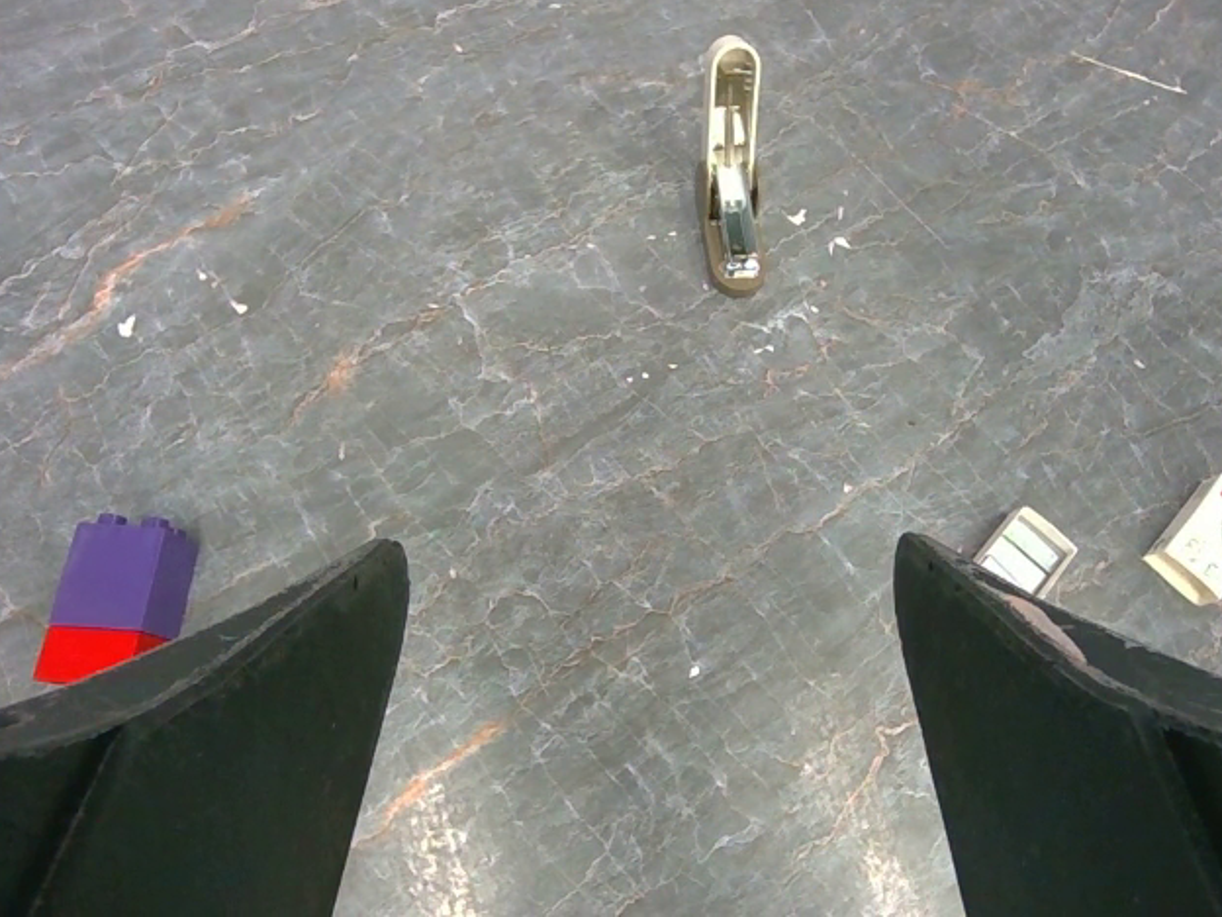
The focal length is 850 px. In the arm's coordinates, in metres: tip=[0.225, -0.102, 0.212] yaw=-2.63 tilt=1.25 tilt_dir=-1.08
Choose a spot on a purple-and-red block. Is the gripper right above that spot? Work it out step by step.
Purple-and-red block: pixel (118, 594)
Going straight down, the gripper lands at: (611, 679)
Offset right in the picture ≈ -0.179 m
Offset up in the picture ≈ 0.025 m
Picture right, in the arm's axes = (cos(yaw), sin(yaw)) = (cos(-2.63), sin(-2.63)) = (-0.872, -0.490)
Picture up, in the arm's axes = (-sin(yaw), cos(yaw)) = (0.490, -0.872)
Move = offset right * picture right + offset up * picture up = -0.179 * (-0.872, -0.490) + 0.025 * (0.490, -0.872) = (0.168, 0.066) m
Goal = tip + move = (0.225, -0.102) + (0.168, 0.066) = (0.393, -0.036) m
Distance to move = sqrt(0.168^2 + 0.066^2) = 0.180 m
Lined up (within 0.02 m)? 0.180 >= 0.02, so no
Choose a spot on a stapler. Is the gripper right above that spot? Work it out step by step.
Stapler: pixel (729, 163)
Going straight down, the gripper lands at: (611, 679)
Offset right in the picture ≈ 0.051 m
Offset up in the picture ≈ 0.232 m
Picture right, in the arm's axes = (cos(yaw), sin(yaw)) = (cos(-2.63), sin(-2.63)) = (-0.872, -0.490)
Picture up, in the arm's axes = (-sin(yaw), cos(yaw)) = (0.490, -0.872)
Move = offset right * picture right + offset up * picture up = 0.051 * (-0.872, -0.490) + 0.232 * (0.490, -0.872) = (0.069, -0.227) m
Goal = tip + move = (0.225, -0.102) + (0.069, -0.227) = (0.294, -0.329) m
Distance to move = sqrt(0.069^2 + (-0.227)^2) = 0.237 m
Lined up (within 0.02 m)? 0.237 >= 0.02, so no
